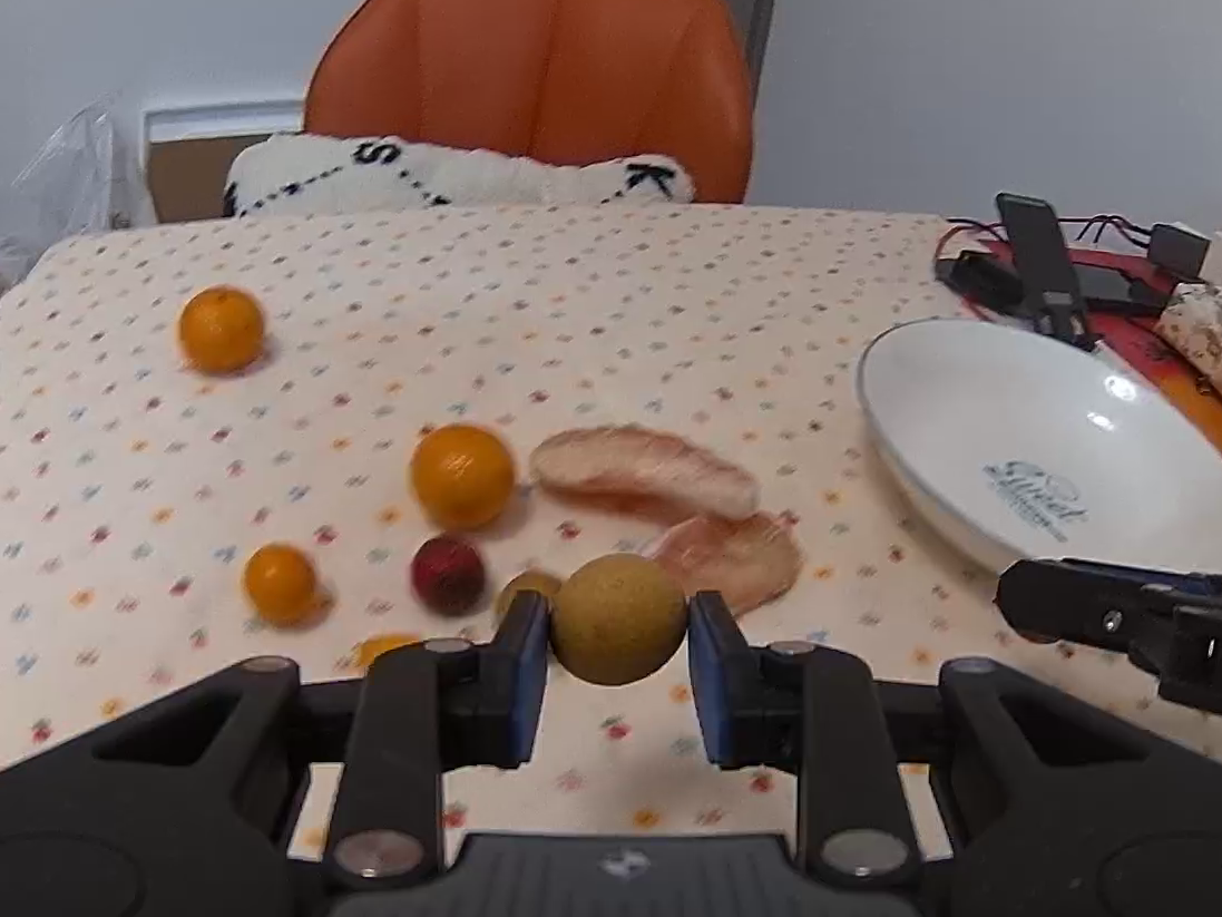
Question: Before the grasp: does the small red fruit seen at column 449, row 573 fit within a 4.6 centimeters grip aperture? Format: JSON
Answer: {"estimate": true}

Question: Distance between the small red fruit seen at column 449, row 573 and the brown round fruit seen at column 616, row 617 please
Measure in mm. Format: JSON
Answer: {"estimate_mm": 121}

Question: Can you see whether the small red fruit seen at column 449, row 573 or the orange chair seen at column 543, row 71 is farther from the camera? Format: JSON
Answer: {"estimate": "orange chair"}

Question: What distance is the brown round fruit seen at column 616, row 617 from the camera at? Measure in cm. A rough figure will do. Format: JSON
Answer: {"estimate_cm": 15}

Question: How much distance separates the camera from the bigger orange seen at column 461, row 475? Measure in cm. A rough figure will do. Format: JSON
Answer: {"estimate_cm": 28}

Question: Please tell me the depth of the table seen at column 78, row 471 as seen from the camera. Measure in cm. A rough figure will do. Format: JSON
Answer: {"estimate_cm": 28}

